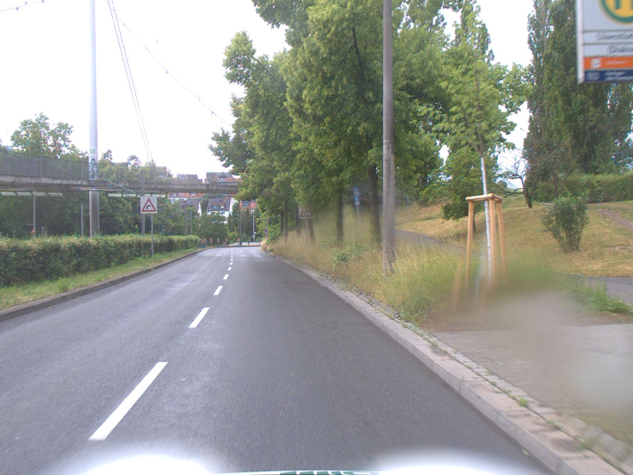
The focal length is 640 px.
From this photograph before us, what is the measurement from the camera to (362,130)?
17.5 metres

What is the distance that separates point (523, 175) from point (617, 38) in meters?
33.6

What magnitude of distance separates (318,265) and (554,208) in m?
9.29

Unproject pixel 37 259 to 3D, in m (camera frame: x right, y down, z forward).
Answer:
(-8.28, 0.61, 18.76)

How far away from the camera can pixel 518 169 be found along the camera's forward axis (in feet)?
121

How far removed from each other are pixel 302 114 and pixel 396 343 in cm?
1212

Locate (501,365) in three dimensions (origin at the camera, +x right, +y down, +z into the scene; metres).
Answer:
(2.01, 1.32, 7.00)

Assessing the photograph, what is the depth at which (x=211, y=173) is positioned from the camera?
2087 inches

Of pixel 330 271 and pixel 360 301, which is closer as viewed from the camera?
pixel 360 301

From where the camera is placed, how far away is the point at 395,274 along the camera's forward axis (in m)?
12.9

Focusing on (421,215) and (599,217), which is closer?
(599,217)

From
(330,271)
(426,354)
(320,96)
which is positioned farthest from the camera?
(330,271)

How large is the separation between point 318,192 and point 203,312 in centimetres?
1825

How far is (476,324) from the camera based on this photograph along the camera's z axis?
995 cm

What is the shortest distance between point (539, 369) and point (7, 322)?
861cm

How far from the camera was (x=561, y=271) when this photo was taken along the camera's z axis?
11662 mm

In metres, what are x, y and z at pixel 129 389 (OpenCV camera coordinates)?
(-1.84, 1.42, 6.25)

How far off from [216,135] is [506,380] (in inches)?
1570

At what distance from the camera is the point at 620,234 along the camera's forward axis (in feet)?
78.0

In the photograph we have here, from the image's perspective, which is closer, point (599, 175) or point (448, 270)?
point (448, 270)

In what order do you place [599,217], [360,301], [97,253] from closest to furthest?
[360,301]
[97,253]
[599,217]

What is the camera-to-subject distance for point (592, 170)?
48051 mm

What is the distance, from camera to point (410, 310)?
1103 cm
